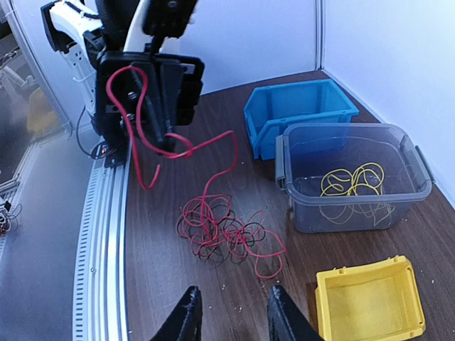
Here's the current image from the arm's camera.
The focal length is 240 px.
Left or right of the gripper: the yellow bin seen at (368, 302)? Right
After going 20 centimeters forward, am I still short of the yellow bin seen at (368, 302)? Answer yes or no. No
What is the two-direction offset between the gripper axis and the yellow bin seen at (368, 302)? Right by 22.0 centimeters / down by 23.3 centimeters
